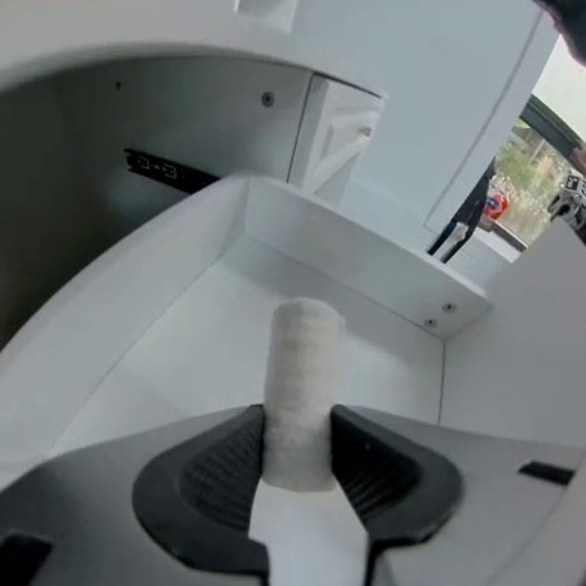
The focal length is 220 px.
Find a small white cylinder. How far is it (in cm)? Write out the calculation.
Position in the image: (304, 362)
Edges: (263, 392), (331, 397)
Apparent size = sqrt((331 - 263)**2 + (397 - 392)**2) = 68 px
Actual size ~ 3.4 cm
Distance from the camera = focal length * actual size / apparent size = 220 * 3.4 / 68 = 11.0 cm
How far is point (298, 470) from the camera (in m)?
0.093
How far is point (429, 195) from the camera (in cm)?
88.1
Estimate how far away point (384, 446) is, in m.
0.069
